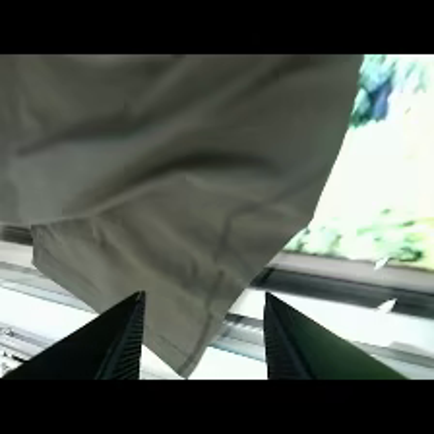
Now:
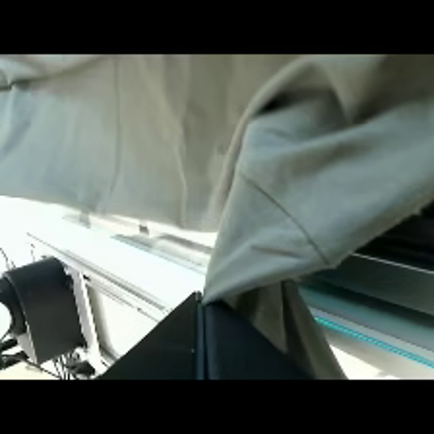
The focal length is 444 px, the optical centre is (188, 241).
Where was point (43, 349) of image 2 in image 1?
out of view
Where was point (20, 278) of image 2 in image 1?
out of view
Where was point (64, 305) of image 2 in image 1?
out of view
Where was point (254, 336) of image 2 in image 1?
on the gripper
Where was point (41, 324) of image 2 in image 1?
out of view
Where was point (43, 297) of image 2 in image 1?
out of view
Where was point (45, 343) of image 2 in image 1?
out of view
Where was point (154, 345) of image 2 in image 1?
on the gripper
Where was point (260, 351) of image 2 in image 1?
on the gripper
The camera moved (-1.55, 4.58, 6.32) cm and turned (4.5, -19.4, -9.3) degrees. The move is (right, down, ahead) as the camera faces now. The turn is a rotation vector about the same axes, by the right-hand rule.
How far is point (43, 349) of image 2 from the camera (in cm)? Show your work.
Match in image 1: out of view, so can't triangulate
Estimated depth ≈ 63.3 cm
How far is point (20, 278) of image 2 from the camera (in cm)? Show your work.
Match in image 1: out of view, so can't triangulate
Estimated depth ≈ 60.3 cm
